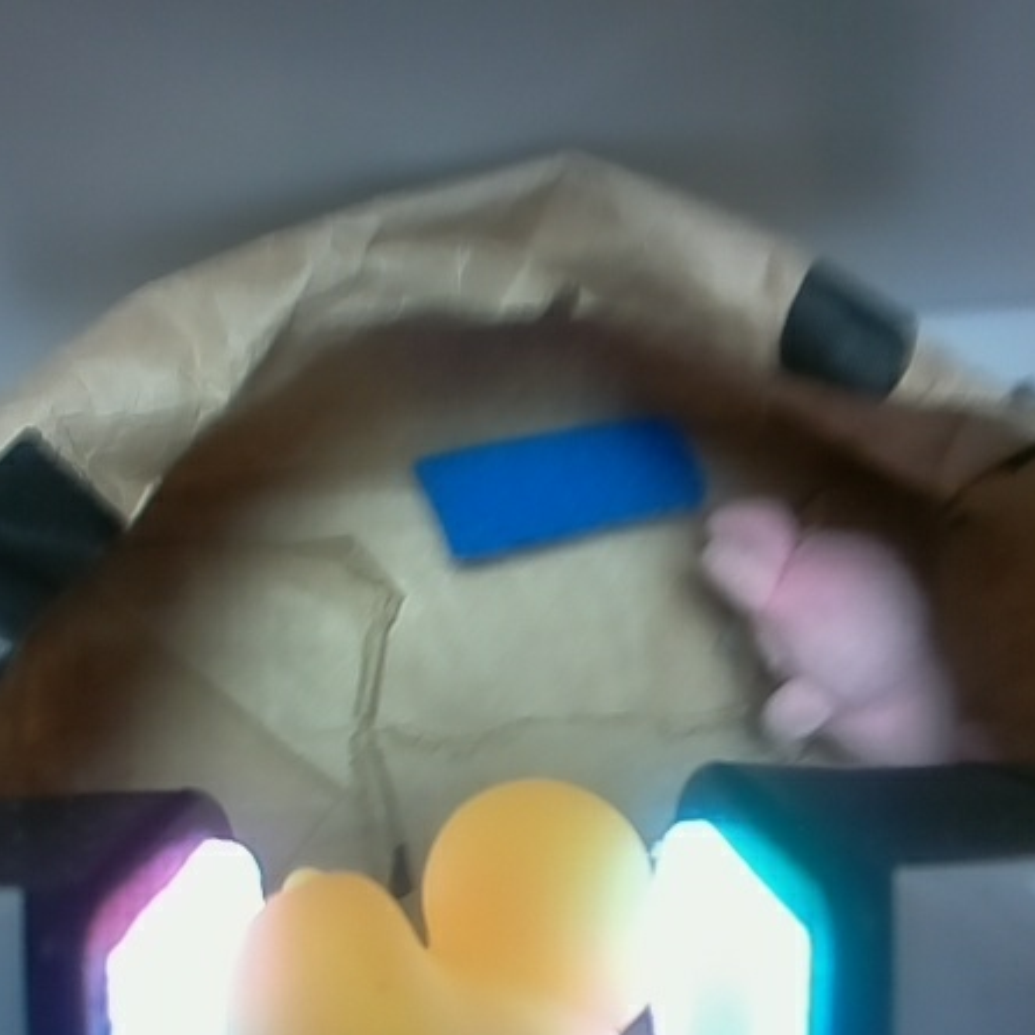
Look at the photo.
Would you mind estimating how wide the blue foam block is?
3.0 centimeters
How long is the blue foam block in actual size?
6.9 centimeters
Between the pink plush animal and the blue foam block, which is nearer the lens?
the pink plush animal
